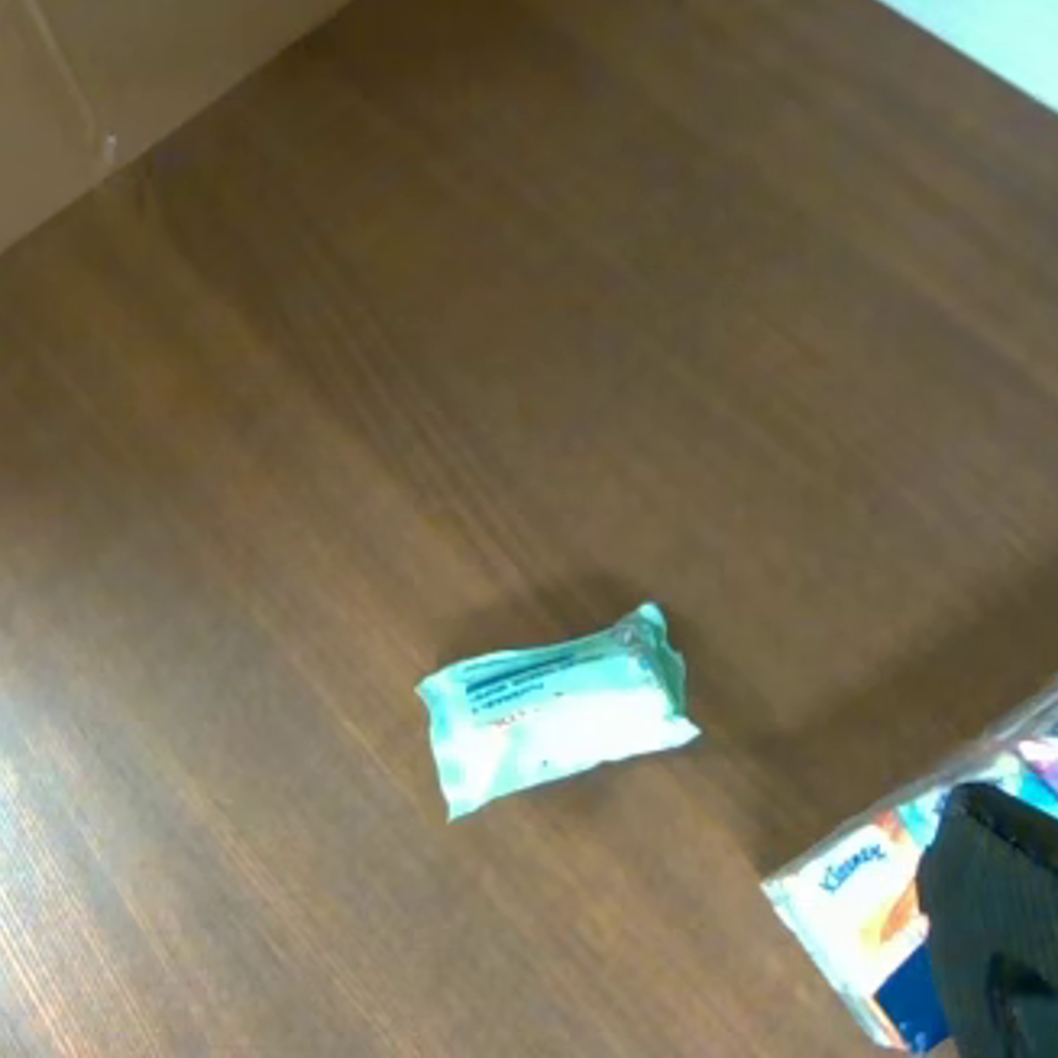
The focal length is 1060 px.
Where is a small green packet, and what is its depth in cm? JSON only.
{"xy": [548, 713], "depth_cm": 45.0}
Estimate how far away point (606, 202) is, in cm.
60.1
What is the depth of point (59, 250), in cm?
63.0
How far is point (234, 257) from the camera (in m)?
0.614
